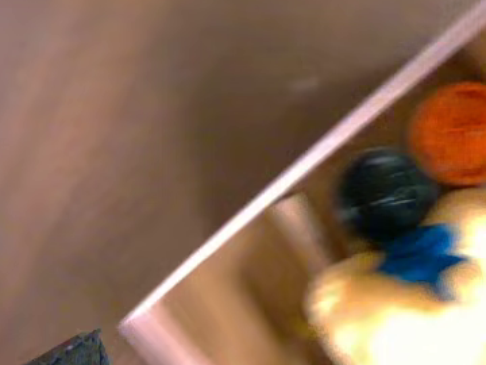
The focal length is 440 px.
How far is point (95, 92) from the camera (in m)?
0.274
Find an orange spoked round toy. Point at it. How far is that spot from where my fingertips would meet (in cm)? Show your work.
Where the fingertips would meet: pixel (305, 355), depth ≈ 9.5 cm
Orange spoked round toy: pixel (467, 129), depth ≈ 23.1 cm
Ahead = object depth − fingertip depth = 23.1 − 9.5 = 13.6 cm
Right of the fingertips ≈ 8.4 cm
Down from the fingertips ≈ -7.1 cm
Distance = √(ahead² + right² + down²) = √(13.6² + 8.4² + (-7.1)²) = 17.5 cm
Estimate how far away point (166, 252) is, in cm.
28.3
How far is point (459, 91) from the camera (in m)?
0.233
